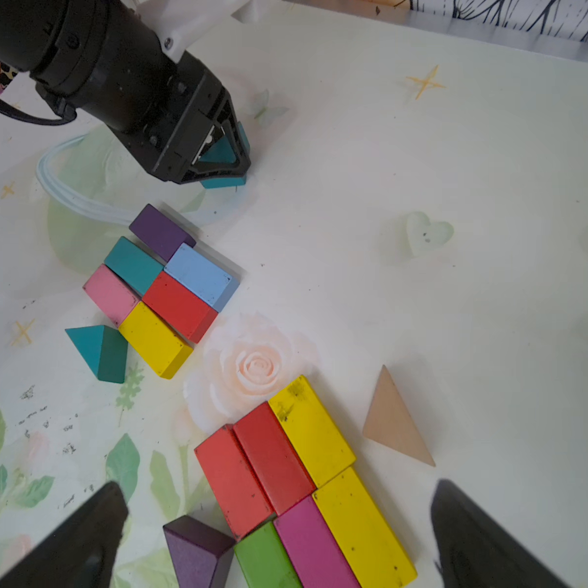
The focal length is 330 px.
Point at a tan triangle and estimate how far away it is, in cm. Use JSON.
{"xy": [391, 429], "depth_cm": 18.8}
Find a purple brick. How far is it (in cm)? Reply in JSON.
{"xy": [153, 227], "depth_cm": 29.3}
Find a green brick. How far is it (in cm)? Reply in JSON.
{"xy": [263, 560], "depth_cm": 19.7}
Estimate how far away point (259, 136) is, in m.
0.31
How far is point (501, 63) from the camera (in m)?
0.27
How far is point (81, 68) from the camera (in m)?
0.17
